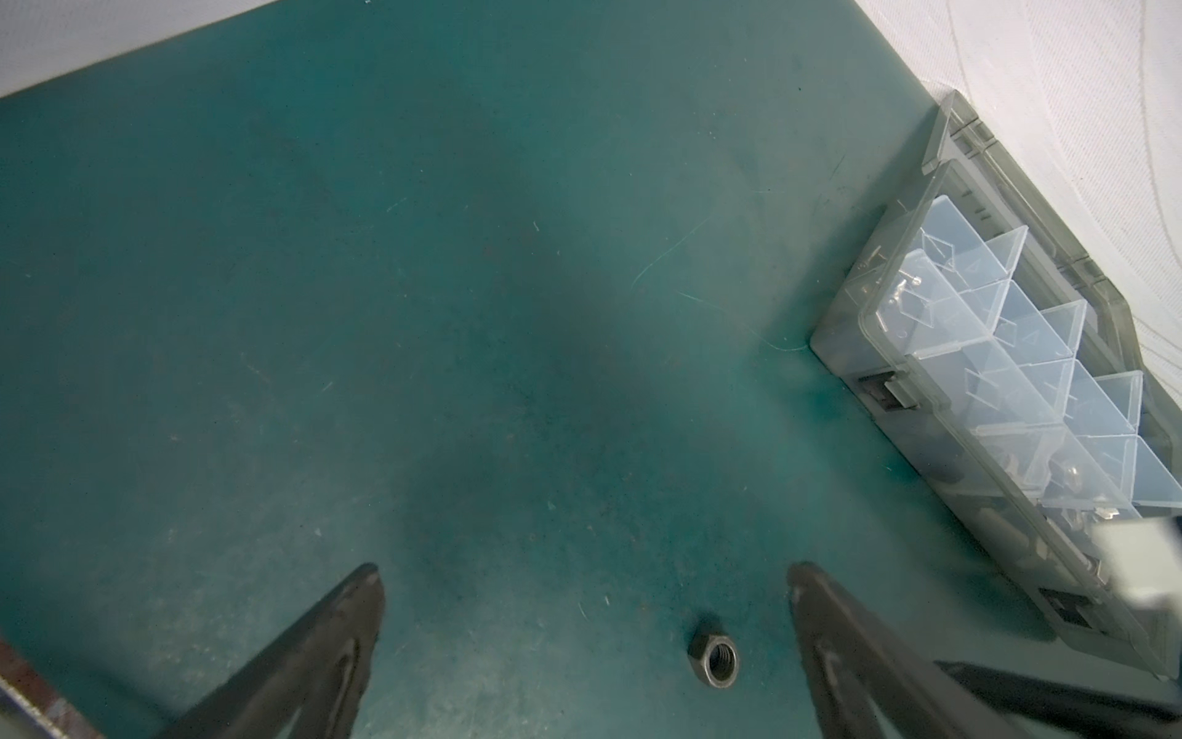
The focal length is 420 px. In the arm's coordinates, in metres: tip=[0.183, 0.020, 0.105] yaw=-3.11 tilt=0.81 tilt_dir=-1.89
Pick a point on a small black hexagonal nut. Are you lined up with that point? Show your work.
Small black hexagonal nut: at (711, 648)
Spot straight below the gripper: (503, 544)
Gap right in the image ≈ 0.099 m
Gap up in the image ≈ -0.046 m
Image right, in the arm's axes = (cos(yaw), sin(yaw)) = (cos(-3.11), sin(-3.11)) = (-1.000, -0.032)
Image up, in the arm's axes = (-sin(yaw), cos(yaw)) = (0.032, -1.000)
Move = gap right * image right + gap up * image up = 0.099 * (-1.000, -0.032) + (-0.046) * (0.032, -1.000) = (-0.100, 0.043) m
Target = tip + move = (0.183, 0.020) + (-0.100, 0.043) = (0.083, 0.063) m
Length of the move = sqrt((-0.100)^2 + 0.043^2) = 0.109 m
Lined up (within 0.02 m)? 0.109 >= 0.02, so no
